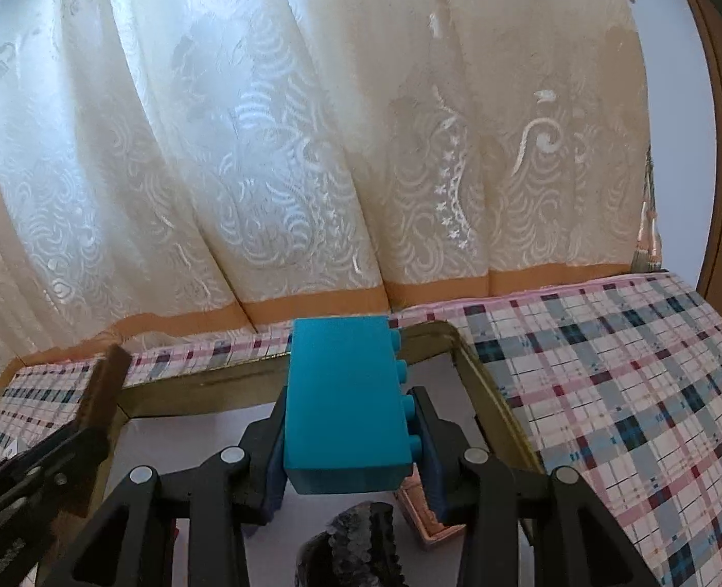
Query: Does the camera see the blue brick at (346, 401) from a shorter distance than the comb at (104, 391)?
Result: yes
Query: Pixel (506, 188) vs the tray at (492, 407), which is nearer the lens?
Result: the tray at (492, 407)
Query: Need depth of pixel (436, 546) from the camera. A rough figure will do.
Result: 12 cm
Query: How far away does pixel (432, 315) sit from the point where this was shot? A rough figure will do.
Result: 29 cm
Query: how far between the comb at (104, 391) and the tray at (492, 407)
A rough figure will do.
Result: 21 cm
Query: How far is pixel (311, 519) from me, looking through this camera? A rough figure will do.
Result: 14 cm
